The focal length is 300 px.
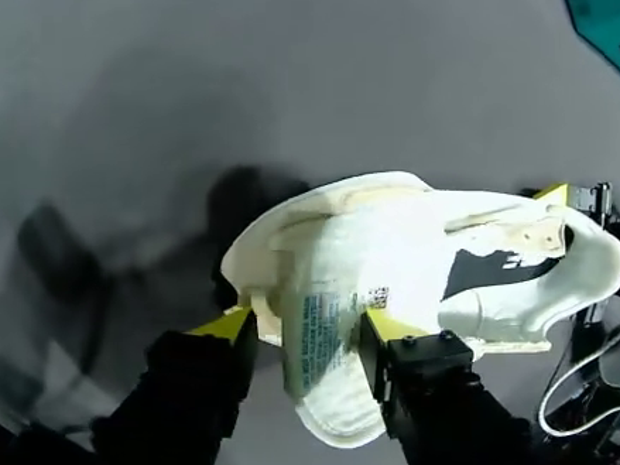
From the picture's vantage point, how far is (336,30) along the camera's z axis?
181mm

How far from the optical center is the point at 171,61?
16.9cm

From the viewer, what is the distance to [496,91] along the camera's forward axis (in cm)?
20.7

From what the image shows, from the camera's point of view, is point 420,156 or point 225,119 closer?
point 225,119

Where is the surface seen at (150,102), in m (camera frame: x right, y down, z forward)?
(-0.113, -0.087, 0.173)

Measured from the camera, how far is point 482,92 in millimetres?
206

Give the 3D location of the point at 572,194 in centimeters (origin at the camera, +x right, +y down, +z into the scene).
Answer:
(21.7, -2.5, 17.5)

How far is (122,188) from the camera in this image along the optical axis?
0.18 metres

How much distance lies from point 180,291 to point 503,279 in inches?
9.53

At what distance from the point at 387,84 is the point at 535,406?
0.50 m

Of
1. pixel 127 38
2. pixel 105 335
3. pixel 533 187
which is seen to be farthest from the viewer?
pixel 533 187

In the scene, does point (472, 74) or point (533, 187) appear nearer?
point (472, 74)

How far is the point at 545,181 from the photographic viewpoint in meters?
0.23

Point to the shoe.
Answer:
(432,274)

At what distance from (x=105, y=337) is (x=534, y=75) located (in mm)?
472

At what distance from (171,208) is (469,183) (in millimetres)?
228

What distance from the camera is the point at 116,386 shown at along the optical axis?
20.4 centimetres

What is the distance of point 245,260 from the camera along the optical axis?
0.15 m
